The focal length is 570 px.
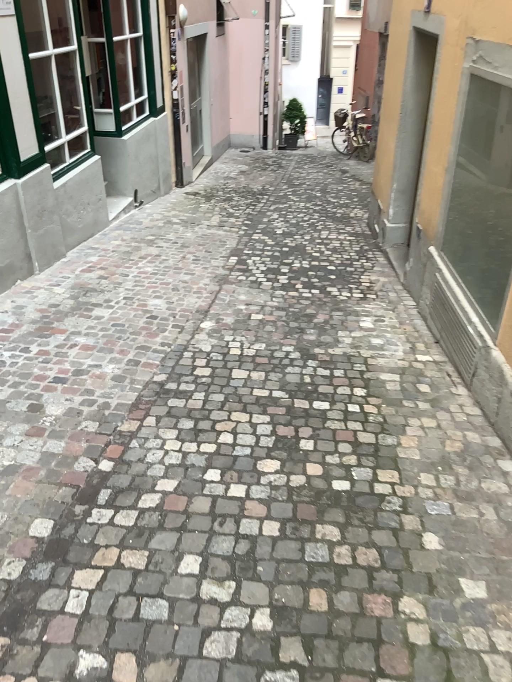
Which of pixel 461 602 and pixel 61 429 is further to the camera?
pixel 61 429

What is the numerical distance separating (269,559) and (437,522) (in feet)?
2.33

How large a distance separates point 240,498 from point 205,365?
1.23 metres

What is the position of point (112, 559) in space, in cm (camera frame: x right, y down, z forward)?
(-52, 82, 205)

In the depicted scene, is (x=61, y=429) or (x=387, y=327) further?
(x=387, y=327)

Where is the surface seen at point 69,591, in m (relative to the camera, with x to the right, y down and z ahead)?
(-0.63, 0.87, 1.92)

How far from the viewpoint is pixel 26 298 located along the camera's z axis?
4.31 metres

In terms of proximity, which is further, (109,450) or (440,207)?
(440,207)

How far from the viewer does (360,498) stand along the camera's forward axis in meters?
2.39

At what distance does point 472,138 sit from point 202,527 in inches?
104

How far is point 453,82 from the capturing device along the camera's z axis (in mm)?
3748

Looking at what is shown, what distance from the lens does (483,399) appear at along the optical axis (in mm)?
3100

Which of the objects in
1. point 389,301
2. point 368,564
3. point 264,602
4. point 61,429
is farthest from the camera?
point 389,301

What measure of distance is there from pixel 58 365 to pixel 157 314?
0.93 metres

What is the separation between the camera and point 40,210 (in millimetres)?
4645

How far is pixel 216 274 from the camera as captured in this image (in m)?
4.86

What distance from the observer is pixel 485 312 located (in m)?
3.16

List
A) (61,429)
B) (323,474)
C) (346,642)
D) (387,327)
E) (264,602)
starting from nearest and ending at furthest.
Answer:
(346,642), (264,602), (323,474), (61,429), (387,327)

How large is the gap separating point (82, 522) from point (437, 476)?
1528mm

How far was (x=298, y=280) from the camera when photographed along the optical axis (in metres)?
4.86

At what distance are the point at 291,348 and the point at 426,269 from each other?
1304mm

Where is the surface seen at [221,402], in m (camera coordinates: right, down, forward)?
(-0.18, 0.38, 3.09)

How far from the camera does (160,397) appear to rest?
10.2ft
